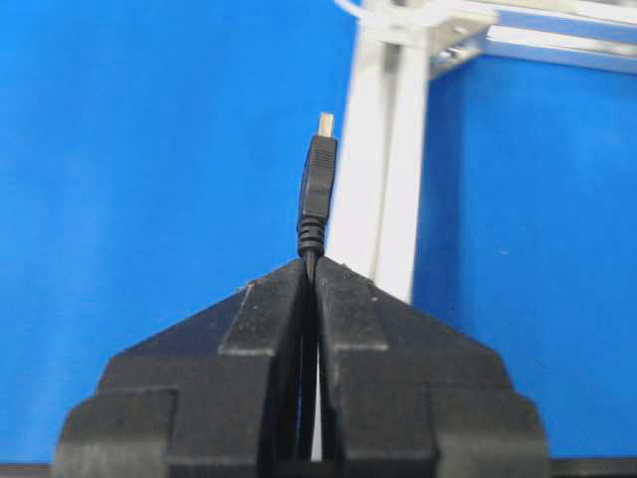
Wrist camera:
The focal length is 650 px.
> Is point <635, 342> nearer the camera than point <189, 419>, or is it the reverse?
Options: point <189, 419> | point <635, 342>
point <189, 419>
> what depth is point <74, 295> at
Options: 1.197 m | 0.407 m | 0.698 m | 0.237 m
0.237 m
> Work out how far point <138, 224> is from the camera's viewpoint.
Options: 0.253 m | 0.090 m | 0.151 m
0.253 m
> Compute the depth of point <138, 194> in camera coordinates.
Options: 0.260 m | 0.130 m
0.260 m
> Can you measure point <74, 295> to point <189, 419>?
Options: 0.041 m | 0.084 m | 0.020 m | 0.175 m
0.175 m
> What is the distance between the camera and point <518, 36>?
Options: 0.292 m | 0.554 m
0.292 m
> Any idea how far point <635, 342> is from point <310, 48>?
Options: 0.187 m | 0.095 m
0.187 m
